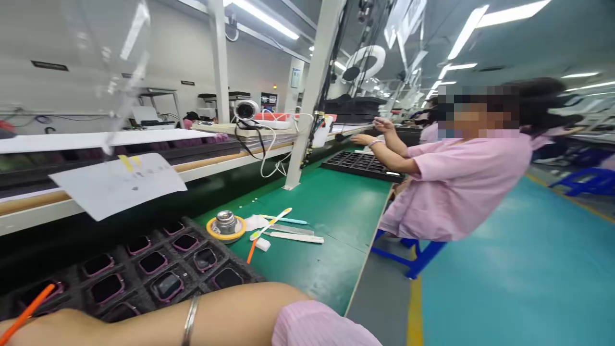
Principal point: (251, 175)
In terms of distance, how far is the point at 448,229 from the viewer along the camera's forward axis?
2.304 ft

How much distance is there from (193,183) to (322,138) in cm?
69.8

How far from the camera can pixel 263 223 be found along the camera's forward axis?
16.76 inches

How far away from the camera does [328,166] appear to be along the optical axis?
875 millimetres

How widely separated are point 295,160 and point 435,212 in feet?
2.484

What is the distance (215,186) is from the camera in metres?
0.864

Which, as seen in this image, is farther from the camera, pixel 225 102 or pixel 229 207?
pixel 225 102

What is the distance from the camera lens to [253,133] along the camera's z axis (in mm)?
380

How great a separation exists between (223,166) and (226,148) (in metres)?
0.057

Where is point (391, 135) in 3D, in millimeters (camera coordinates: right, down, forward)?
(818, -308, 900)

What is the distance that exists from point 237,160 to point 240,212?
0.234m

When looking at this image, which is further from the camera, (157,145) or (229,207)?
(229,207)

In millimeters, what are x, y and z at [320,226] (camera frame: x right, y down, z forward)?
(189, 186, 422)

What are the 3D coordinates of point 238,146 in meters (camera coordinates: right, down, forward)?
(-0.031, -0.091, 0.369)

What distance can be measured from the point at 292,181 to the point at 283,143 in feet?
0.727

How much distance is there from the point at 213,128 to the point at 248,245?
0.438 meters

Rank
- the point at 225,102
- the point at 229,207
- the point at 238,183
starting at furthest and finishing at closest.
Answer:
the point at 238,183
the point at 225,102
the point at 229,207

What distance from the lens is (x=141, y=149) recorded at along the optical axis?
26.9cm

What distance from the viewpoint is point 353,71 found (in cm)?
48.1

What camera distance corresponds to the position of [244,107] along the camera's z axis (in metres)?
0.373

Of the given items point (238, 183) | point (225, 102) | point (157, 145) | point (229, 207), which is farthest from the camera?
point (238, 183)

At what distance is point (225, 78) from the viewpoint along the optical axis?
2.214 feet
